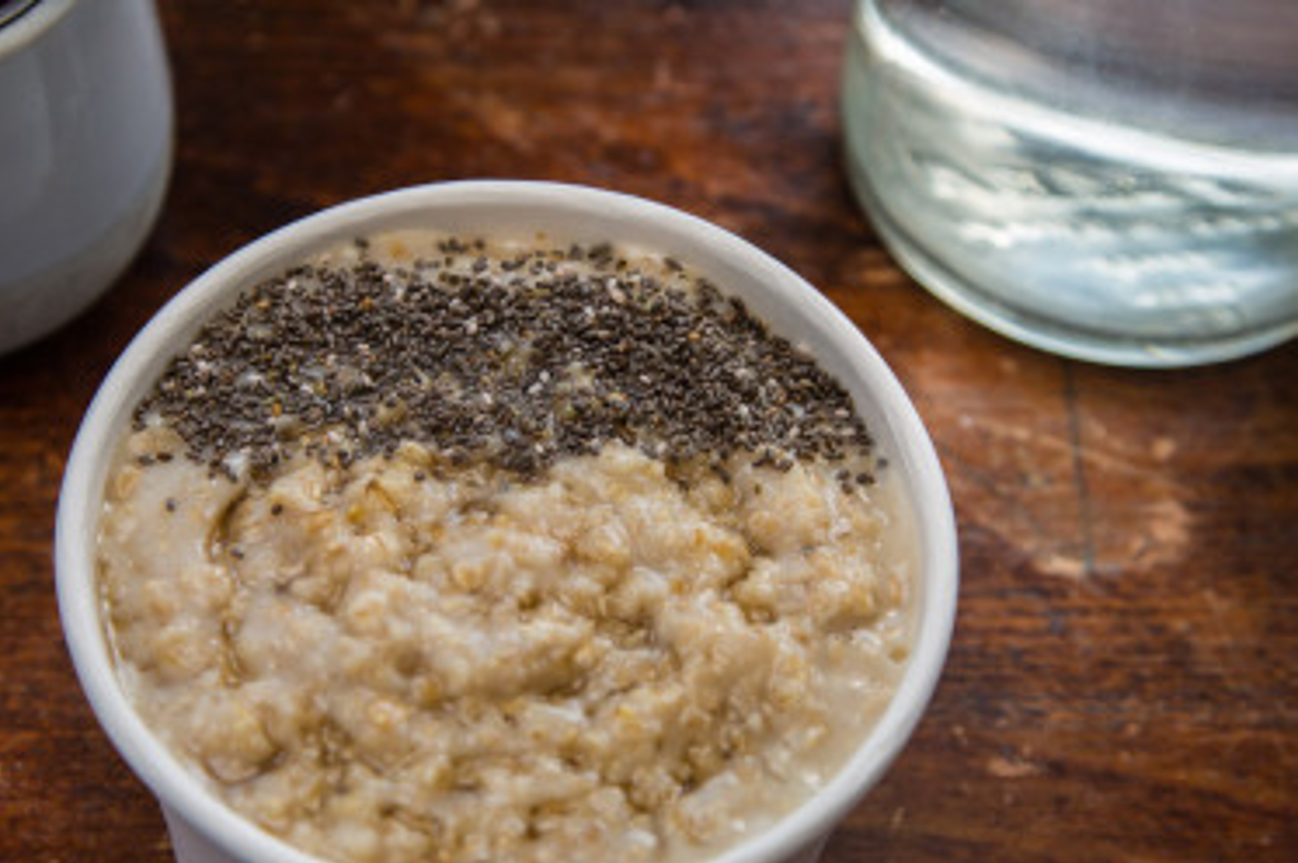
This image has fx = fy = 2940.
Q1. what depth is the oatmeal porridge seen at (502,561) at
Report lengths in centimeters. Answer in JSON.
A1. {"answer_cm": 38.2}

